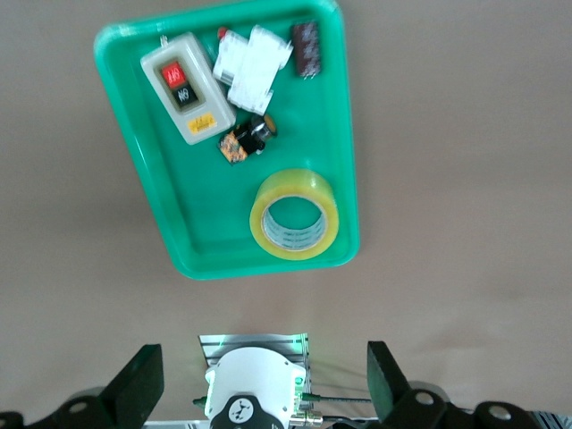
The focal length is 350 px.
Depth estimate for the green tray at (260,271), please.
About 49.0 centimetres

The green tray at (260,271), left of the hand or right of it?
Left

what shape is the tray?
It's a rectangle with rounded corners.

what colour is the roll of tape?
The tape is yellow.

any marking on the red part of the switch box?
White characters

